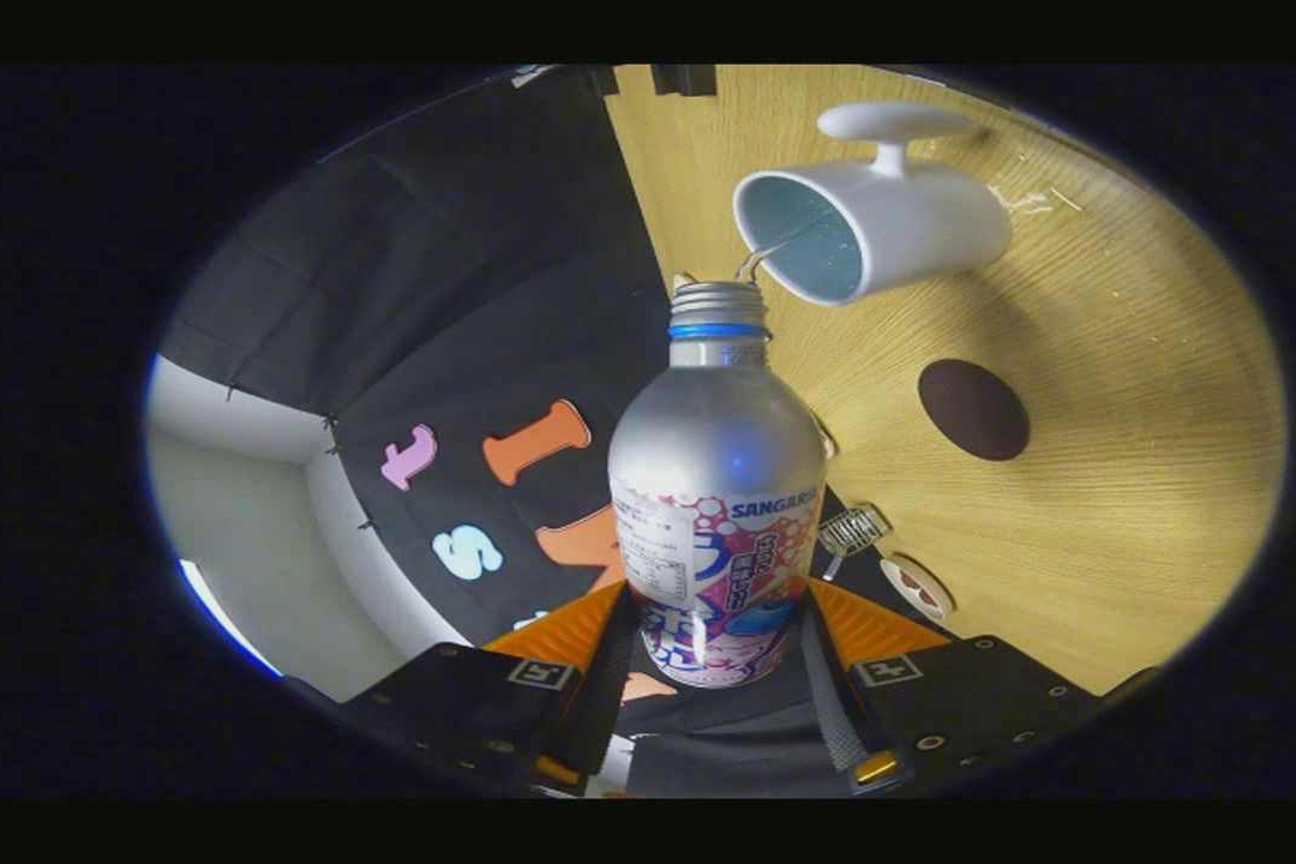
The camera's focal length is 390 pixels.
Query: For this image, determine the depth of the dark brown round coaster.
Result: 18.3 cm.
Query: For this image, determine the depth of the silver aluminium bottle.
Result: 9.1 cm.
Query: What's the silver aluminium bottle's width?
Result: 5.8 cm.
